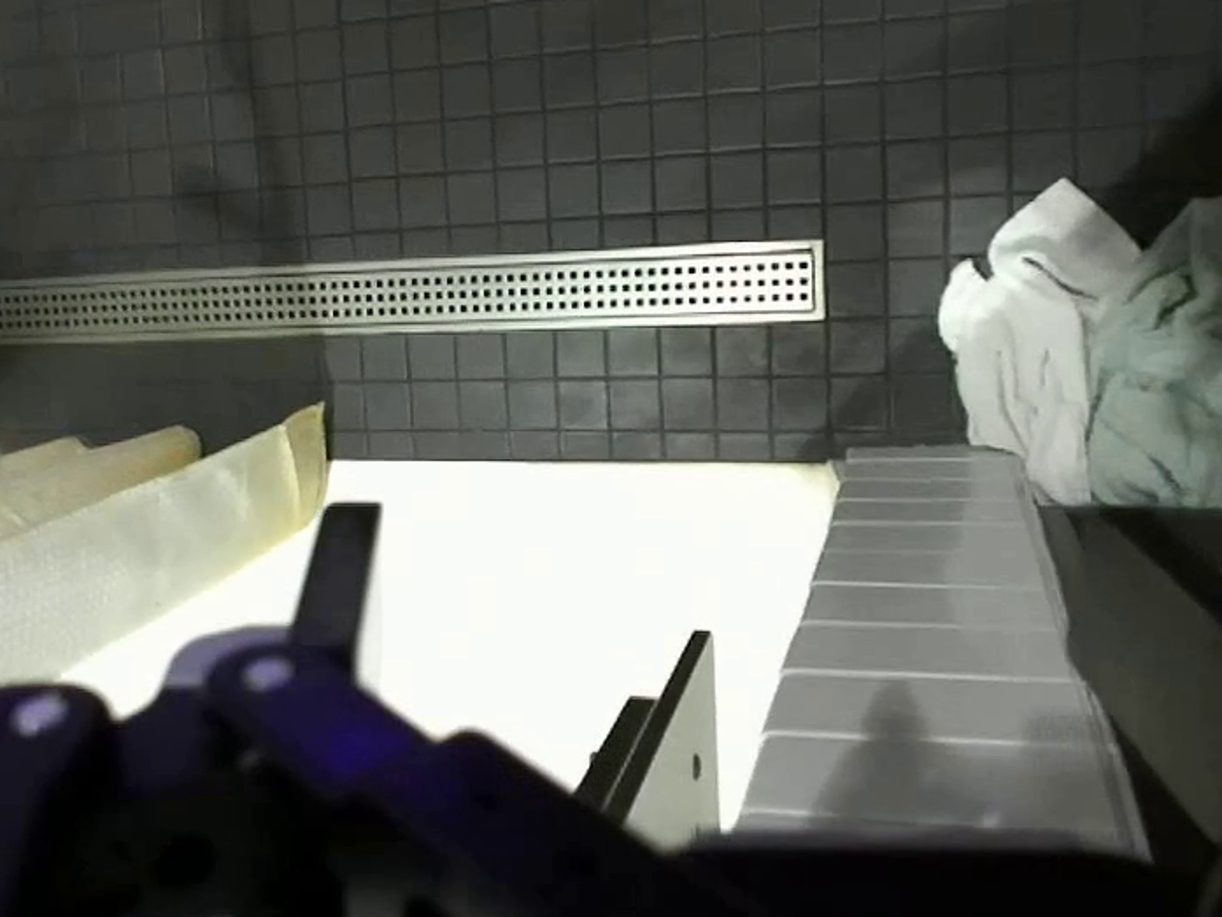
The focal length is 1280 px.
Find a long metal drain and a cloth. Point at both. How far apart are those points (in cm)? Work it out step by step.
Long metal drain: at (749, 283), depth ≈ 121.8 cm
Cloth: at (1061, 251), depth ≈ 110.7 cm
Difference across the image ≈ 24.7 cm
Depth difference = 121.8 − 110.7 = 11.1 cm
Straight-line distance = √(difference across the image² + depth difference²) = √(24.7² + 11.1²) = 27.1 cm
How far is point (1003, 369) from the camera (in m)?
1.12
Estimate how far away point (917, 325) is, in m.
1.17
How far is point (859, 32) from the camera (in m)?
1.15
